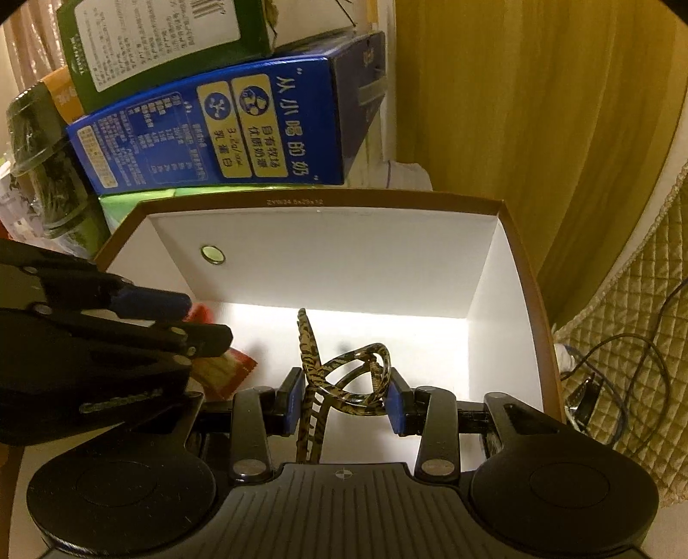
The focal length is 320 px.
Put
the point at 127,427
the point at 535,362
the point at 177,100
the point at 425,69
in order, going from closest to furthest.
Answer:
the point at 127,427 < the point at 535,362 < the point at 177,100 < the point at 425,69

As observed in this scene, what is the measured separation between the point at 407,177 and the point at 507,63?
0.210m

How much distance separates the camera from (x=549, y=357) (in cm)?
10.7

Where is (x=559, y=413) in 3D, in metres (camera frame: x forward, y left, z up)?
(0.089, -0.076, -0.041)

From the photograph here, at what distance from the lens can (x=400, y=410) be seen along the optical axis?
0.099 meters

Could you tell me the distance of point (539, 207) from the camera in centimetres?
43.7

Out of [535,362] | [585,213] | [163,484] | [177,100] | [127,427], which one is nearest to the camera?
[163,484]

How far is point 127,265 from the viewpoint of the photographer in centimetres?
18.7

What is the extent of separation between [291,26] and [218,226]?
5.99 inches

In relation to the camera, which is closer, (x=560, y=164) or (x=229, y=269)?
(x=229, y=269)

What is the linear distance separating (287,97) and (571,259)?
1.963ft

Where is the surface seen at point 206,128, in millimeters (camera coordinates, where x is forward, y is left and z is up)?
(188, 95, 118)

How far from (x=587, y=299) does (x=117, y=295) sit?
31.56 inches

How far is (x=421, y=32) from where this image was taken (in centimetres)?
26.5

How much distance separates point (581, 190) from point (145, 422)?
23.18 inches

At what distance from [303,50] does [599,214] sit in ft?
1.813

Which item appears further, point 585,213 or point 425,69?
point 585,213

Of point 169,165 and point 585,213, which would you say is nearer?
point 169,165

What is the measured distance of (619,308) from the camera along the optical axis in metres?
0.409

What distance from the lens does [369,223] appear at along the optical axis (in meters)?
0.184

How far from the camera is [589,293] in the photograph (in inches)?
22.54

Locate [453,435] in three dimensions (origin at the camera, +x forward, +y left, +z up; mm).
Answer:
(70, -27, -33)

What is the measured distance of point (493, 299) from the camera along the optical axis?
6.87 inches
